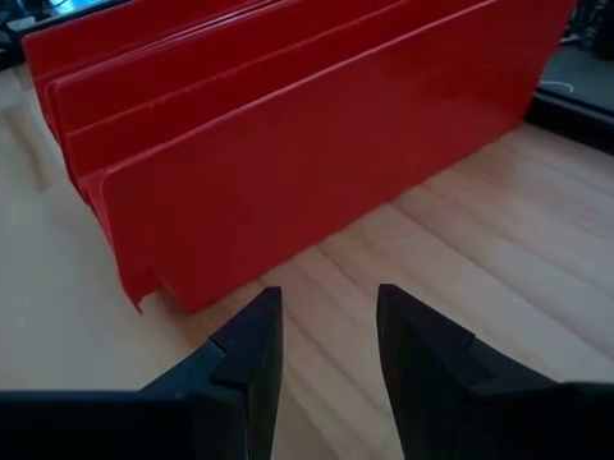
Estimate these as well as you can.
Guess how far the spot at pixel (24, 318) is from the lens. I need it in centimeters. ~22.3 centimeters
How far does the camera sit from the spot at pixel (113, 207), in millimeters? ~149 millimeters
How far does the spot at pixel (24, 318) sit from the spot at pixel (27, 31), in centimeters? ~50.6 centimeters
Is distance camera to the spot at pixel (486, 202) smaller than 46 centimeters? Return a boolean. true
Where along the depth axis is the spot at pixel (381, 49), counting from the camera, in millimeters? ~179 millimeters
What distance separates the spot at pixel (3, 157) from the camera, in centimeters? ~35.5 centimeters
